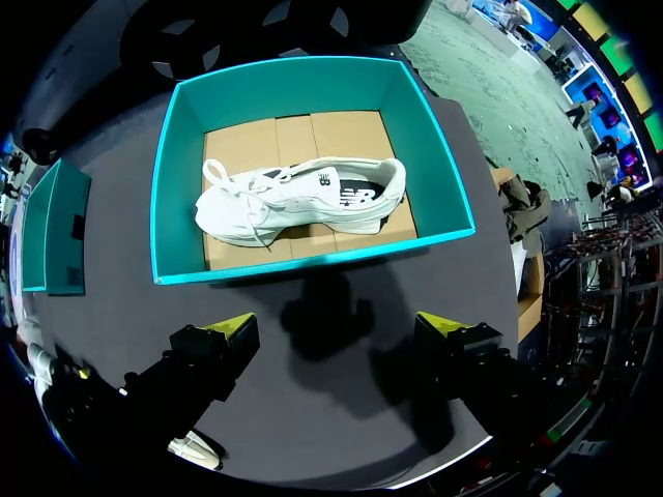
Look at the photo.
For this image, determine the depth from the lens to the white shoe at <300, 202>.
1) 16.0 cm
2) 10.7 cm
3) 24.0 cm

3) 24.0 cm

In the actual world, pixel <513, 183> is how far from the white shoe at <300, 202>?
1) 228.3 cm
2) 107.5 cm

2) 107.5 cm

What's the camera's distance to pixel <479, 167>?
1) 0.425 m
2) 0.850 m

1) 0.425 m

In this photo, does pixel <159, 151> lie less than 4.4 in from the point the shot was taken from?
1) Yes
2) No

2) No

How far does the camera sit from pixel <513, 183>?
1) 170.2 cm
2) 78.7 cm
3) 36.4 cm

2) 78.7 cm

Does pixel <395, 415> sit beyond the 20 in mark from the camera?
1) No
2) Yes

1) No

